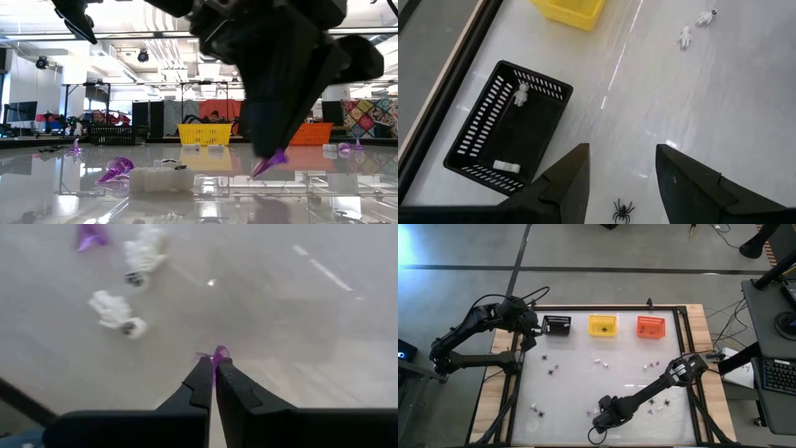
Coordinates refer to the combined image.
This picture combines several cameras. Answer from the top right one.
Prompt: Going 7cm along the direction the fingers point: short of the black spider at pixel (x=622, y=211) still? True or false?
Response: true

